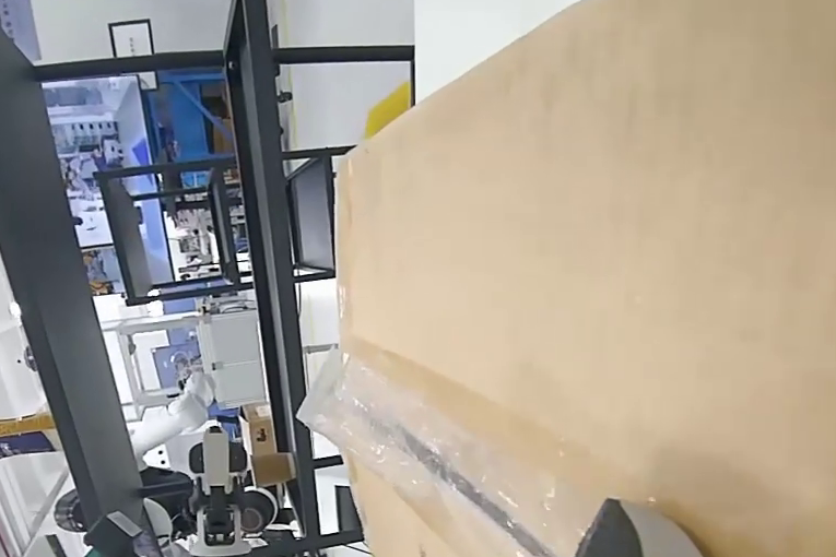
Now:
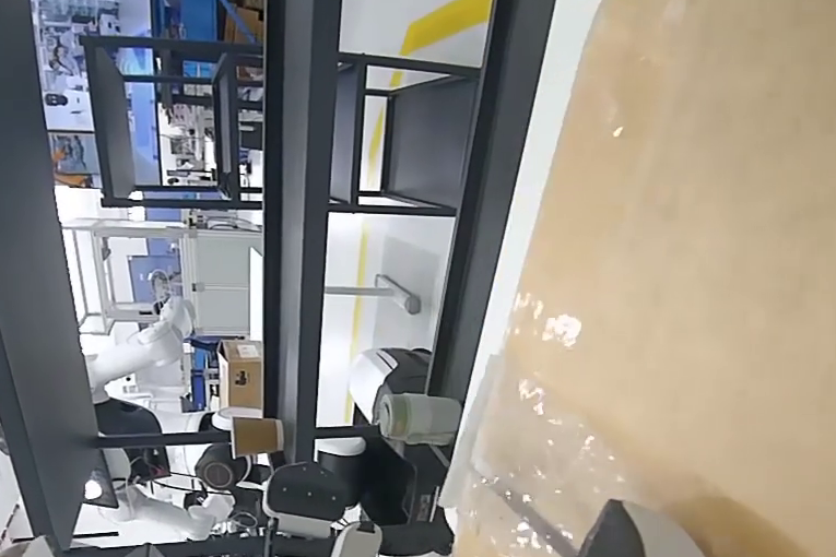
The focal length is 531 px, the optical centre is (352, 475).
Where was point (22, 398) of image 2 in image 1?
[88, 459]
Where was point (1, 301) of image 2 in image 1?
[66, 379]
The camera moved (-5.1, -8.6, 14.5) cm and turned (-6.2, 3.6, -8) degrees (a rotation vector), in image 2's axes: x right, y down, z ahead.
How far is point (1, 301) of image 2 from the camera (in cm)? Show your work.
Match in image 1: (66, 379)
Lens distortion: too large to triangulate
Estimated depth ≈ 51.7 cm
